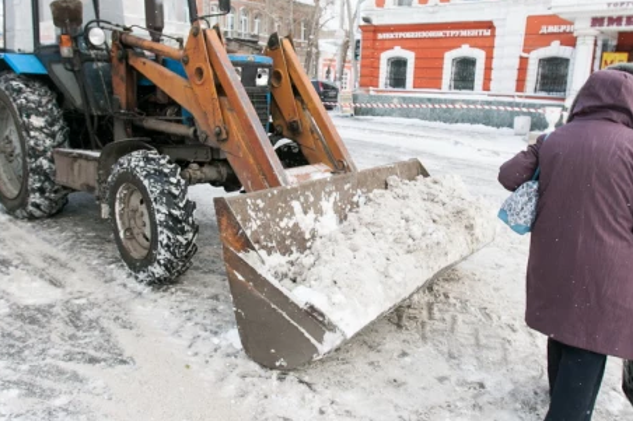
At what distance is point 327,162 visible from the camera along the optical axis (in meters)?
3.95

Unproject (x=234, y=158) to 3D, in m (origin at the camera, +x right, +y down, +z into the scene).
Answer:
(-0.57, -0.36, 3.40)

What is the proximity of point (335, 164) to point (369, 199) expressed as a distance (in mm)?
533

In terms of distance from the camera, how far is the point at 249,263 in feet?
8.36

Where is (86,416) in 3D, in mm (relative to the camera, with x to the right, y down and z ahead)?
(-1059, 943, 2345)

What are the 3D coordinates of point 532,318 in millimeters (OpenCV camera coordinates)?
(926, 459, 2131)

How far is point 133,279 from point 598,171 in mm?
3137

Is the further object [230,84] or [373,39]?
[373,39]

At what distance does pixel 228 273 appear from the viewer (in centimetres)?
265

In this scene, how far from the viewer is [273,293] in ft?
8.06

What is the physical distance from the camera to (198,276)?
3.86m

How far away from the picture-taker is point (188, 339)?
300 cm

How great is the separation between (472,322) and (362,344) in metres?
0.81

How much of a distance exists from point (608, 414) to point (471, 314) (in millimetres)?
1018

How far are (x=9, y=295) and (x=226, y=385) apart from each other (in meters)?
1.90

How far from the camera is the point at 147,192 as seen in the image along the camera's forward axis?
3.31 meters

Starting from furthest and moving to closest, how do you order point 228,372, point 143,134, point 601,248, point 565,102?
point 565,102 > point 143,134 > point 228,372 > point 601,248

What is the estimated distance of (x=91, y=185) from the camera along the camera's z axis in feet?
13.5

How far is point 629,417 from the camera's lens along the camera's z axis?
245 cm

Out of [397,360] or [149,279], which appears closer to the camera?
[397,360]

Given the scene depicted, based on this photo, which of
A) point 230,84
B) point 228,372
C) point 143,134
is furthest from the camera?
point 143,134

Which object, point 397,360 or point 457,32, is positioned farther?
point 457,32

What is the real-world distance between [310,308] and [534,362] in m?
1.43
